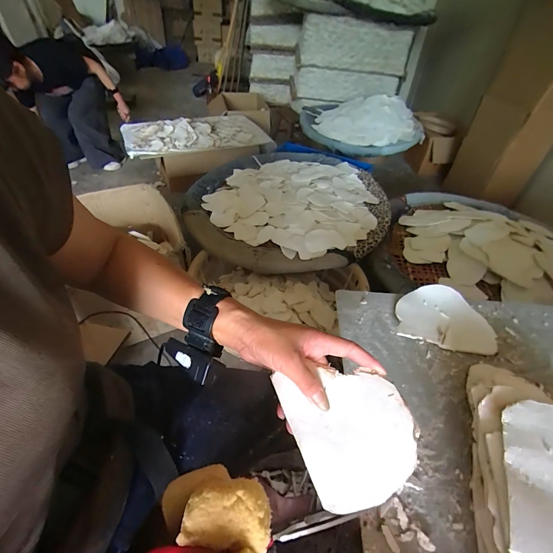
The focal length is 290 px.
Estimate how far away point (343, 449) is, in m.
0.272
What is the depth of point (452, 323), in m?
0.486
